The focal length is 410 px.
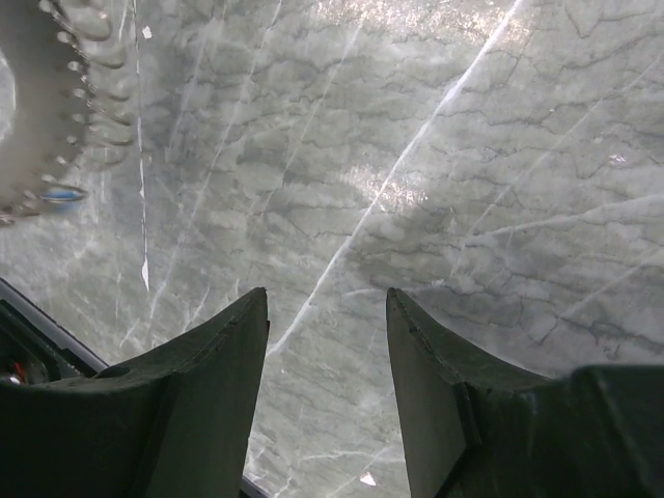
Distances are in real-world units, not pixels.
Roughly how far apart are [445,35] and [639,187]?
2.79 inches

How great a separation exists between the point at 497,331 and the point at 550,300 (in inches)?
0.87

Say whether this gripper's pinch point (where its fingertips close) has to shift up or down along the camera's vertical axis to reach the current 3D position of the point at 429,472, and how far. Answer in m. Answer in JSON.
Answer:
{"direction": "down", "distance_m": 0.025}

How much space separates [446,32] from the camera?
12.4 cm

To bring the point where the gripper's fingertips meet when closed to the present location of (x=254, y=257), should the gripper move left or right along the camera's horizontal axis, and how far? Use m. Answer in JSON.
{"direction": "left", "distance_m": 0.036}

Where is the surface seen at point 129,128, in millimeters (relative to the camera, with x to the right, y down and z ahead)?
(-115, -65, 221)

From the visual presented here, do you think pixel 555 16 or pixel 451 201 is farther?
pixel 451 201

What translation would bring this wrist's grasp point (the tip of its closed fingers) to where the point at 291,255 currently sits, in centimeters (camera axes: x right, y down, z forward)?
(-1.7, -1.4, 3.7)

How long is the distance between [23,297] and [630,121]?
0.487 m

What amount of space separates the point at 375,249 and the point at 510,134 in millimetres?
65

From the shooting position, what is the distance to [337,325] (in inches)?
7.25

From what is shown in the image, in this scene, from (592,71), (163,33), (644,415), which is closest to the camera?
(644,415)

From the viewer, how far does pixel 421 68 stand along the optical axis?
131 millimetres

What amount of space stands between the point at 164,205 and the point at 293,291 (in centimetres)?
9.3

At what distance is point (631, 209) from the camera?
0.113m

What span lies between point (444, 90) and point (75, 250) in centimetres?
29.2

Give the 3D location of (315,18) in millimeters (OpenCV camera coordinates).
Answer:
(-9, -82, 145)

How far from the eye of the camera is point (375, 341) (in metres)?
0.176

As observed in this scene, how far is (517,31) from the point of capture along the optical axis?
0.114 m

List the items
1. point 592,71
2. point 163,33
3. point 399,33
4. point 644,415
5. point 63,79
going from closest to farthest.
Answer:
point 644,415, point 592,71, point 399,33, point 63,79, point 163,33

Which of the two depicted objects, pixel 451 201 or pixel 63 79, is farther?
pixel 63 79

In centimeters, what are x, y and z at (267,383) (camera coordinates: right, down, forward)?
(-4.0, 7.6, 22.6)

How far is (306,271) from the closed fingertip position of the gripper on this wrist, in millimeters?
37

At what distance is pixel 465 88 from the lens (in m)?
0.126

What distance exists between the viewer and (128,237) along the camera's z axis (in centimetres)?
25.6

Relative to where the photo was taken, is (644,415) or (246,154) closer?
(644,415)

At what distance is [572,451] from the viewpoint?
3.6 cm
